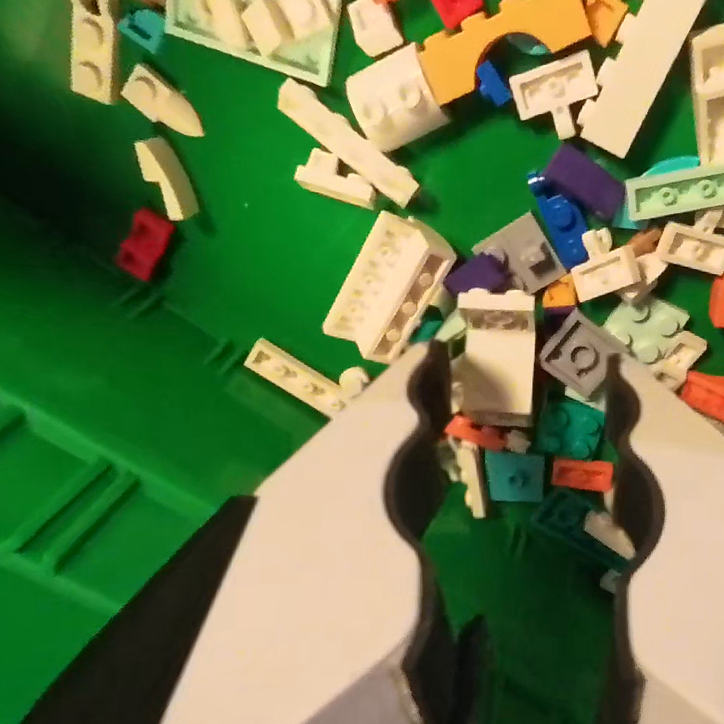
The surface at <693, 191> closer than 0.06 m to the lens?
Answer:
nope
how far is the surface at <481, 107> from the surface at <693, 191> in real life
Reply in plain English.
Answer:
The straight-line distance between the surface at <693, 191> and the surface at <481, 107> is 0.047 m.
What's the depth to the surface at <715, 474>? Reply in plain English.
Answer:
From the look of it, the surface at <715, 474> is 0.087 m from the camera.
